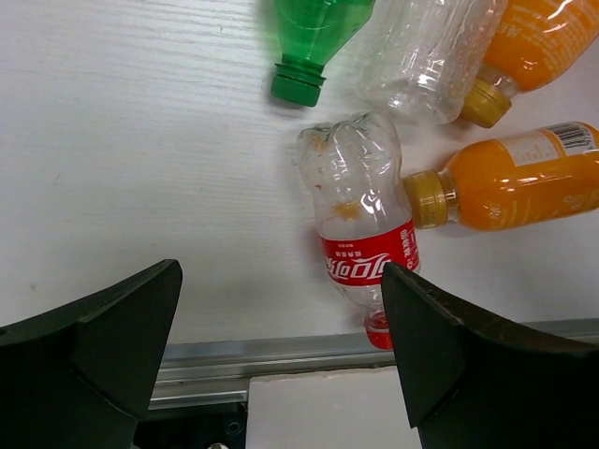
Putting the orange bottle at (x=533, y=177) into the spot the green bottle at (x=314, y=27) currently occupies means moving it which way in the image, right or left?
left
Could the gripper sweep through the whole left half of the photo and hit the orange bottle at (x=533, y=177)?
no
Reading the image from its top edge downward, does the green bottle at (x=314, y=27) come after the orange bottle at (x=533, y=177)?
no
